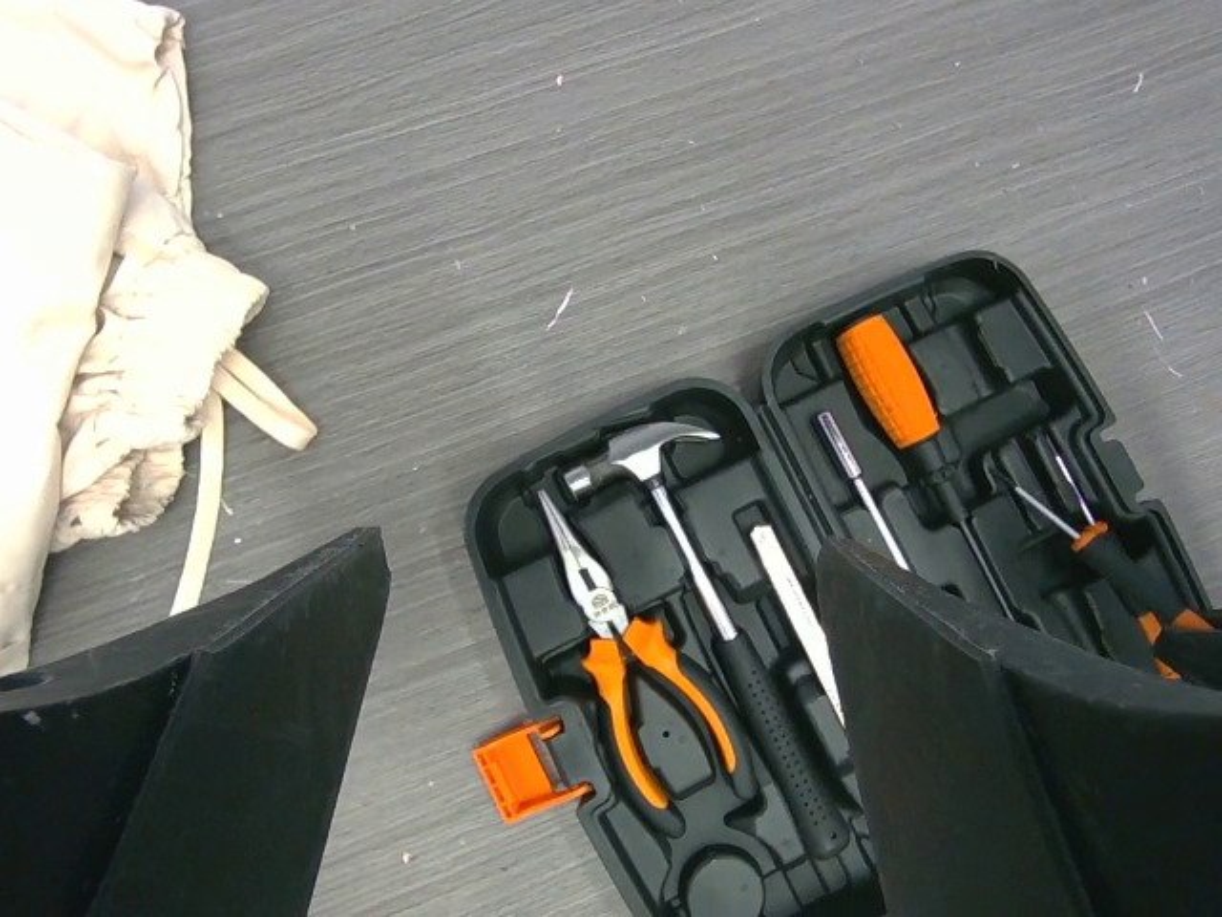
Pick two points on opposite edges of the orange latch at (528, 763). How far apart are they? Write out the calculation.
Real size ~ 3.9 cm
Edge pixels: (512, 726), (548, 808)
Size in the image = sqrt((548 - 512)**2 + (808 - 726)**2) = 90 px
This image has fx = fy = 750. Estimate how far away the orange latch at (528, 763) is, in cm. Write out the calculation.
Distance = focal length * real size / size in the image = 750 * 3.9 / 90 = 32.5 cm
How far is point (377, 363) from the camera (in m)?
0.36
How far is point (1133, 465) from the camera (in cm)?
34.5
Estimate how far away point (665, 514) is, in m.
0.34
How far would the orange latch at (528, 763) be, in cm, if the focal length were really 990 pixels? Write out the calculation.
Distance = focal length * real size / size in the image = 990 * 3.9 / 90 = 42.9 cm
